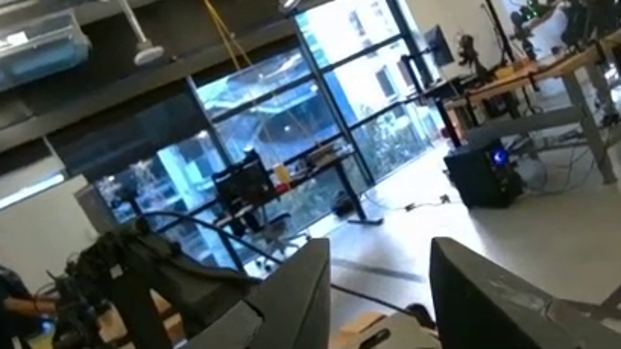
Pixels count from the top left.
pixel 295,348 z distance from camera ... 6 centimetres
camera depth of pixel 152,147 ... 428 centimetres
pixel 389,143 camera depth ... 475 centimetres
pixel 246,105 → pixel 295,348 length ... 454 centimetres
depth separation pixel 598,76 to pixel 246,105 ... 134 centimetres
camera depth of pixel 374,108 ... 474 centimetres
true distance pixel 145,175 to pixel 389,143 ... 222 centimetres
